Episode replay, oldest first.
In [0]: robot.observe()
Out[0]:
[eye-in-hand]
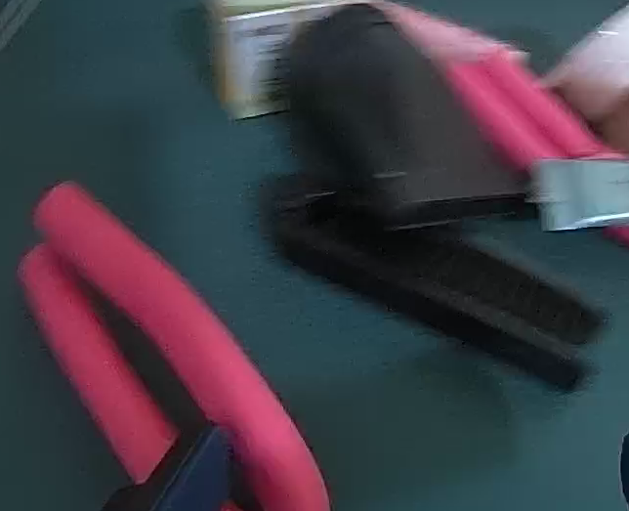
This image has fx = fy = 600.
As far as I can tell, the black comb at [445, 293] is 15.4cm from the camera.
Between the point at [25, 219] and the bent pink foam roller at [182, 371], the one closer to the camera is the bent pink foam roller at [182, 371].
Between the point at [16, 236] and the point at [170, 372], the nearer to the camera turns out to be the point at [170, 372].
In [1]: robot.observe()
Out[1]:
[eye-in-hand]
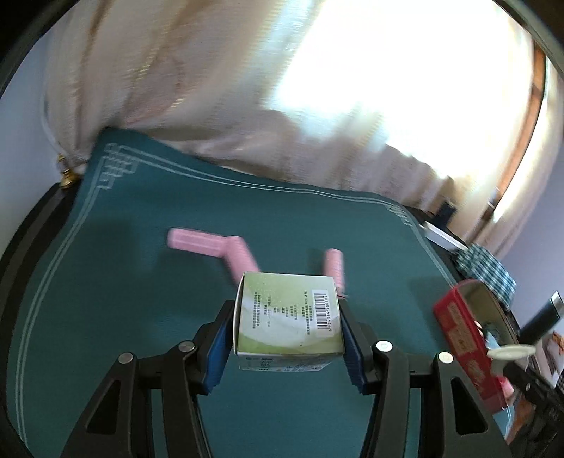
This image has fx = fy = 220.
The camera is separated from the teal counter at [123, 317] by 17.5cm.
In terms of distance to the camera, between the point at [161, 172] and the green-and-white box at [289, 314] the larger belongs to the point at [161, 172].
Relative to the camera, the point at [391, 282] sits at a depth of 32.6cm.
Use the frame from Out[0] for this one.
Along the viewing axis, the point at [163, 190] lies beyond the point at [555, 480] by 6.6cm.
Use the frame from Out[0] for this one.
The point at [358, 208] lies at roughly 17.5cm from the camera.
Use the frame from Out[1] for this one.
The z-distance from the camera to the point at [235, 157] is 38.9cm.
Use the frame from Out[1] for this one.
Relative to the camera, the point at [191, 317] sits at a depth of 20.4cm.
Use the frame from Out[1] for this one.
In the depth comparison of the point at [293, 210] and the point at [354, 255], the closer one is the point at [354, 255].
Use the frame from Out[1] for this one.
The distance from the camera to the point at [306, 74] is 29.6cm.
